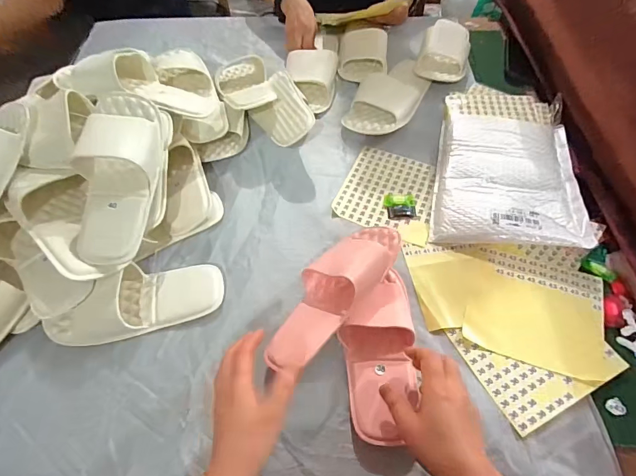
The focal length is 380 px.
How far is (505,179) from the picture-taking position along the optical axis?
611 millimetres

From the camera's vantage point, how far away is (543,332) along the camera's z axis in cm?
49.9

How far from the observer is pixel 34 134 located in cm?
51.0

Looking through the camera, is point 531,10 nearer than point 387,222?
No

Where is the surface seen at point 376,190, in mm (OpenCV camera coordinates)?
(97, -80, 634)

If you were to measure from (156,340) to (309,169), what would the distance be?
356 millimetres

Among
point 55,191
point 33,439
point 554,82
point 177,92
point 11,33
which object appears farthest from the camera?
point 11,33

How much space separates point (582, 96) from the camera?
2.064 feet

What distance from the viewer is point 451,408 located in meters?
0.364

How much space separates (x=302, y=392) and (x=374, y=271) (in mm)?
171

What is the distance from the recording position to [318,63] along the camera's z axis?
2.551 feet

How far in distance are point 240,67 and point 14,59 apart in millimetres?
562

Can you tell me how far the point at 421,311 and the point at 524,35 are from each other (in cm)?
65.4

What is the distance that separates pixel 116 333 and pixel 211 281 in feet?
0.435

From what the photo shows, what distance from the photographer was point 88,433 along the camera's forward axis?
453 mm

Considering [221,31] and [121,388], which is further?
[221,31]

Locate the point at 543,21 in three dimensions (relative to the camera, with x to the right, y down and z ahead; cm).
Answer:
(43.5, -41.9, 73.3)

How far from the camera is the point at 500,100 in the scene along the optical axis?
27.74 inches

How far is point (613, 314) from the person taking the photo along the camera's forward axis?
50.1 centimetres

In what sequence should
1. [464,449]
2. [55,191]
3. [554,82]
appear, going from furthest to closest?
1. [554,82]
2. [55,191]
3. [464,449]

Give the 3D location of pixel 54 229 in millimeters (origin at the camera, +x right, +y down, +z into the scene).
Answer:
(-342, -11, 494)

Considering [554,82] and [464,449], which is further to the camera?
[554,82]
